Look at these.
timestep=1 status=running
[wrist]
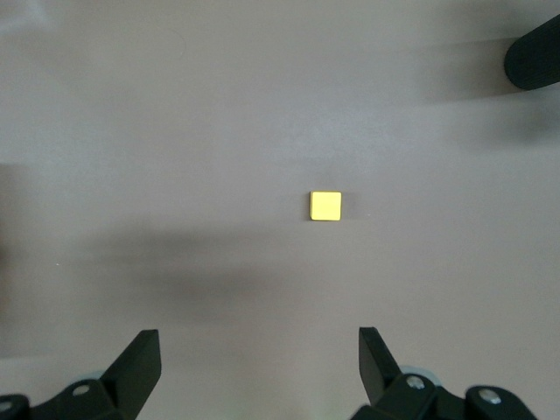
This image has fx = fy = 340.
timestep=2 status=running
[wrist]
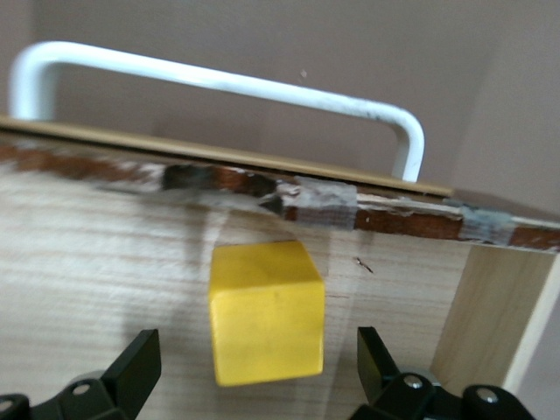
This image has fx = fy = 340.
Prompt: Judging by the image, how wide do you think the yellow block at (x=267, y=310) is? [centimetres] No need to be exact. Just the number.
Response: 5

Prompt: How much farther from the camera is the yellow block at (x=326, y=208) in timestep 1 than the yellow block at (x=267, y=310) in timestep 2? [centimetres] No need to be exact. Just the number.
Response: 48

